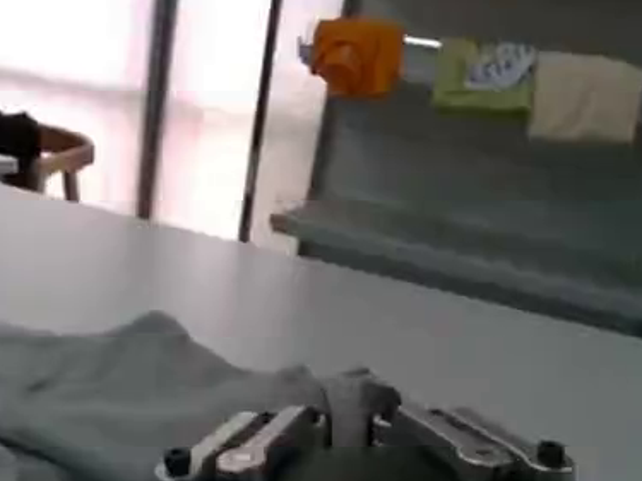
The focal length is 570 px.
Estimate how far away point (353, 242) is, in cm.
119.5
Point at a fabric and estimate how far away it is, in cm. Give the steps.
Position in the image: (483, 72)
Opposite edges: (436, 72), (532, 77)
Span in pixels = √((532 − 436)² + (77 − 72)²) = 96 px
Actual span ≈ 17.9 cm
Depth = focal length × actual span ÷ span in pixels = 570 × 17.9 ÷ 96 = 106.3 cm
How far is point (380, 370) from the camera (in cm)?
41.3
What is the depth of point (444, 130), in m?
1.480
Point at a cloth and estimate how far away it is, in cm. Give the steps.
Position in the image: (589, 88)
Opposite edges: (535, 93), (638, 106)
Span in pixels = √((638 − 535)² + (106 − 93)²) = 104 px
Actual span ≈ 18.6 cm
Depth = focal length × actual span ÷ span in pixels = 570 × 18.6 ÷ 104 = 101.9 cm
